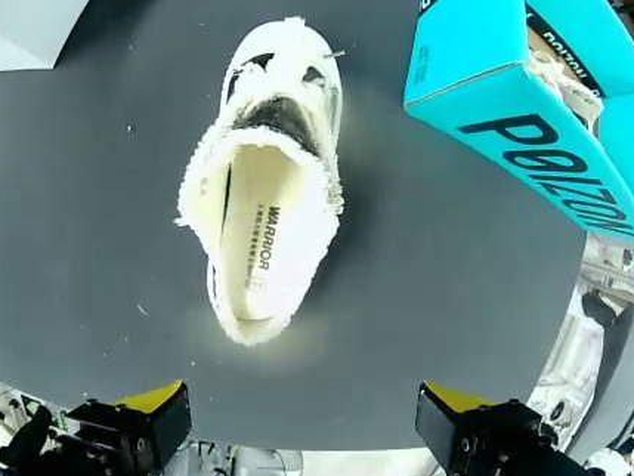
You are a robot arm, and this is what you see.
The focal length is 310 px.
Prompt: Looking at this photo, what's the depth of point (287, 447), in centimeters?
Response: about 30.8 cm

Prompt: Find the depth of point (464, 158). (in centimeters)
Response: about 30.8 cm

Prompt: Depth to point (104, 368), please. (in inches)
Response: about 9.7 in

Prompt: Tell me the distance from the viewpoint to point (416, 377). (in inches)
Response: about 13.1 in

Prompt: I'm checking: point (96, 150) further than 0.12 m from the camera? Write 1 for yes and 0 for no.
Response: 1

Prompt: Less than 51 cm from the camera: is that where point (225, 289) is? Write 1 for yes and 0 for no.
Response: 1

